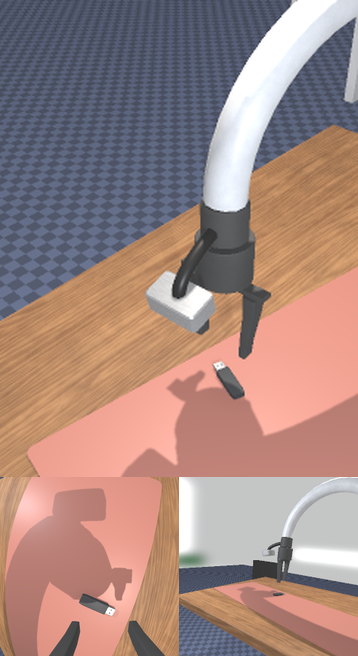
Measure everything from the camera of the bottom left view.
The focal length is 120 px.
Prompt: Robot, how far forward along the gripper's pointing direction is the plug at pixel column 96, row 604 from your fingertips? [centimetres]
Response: approx. 5.0 cm

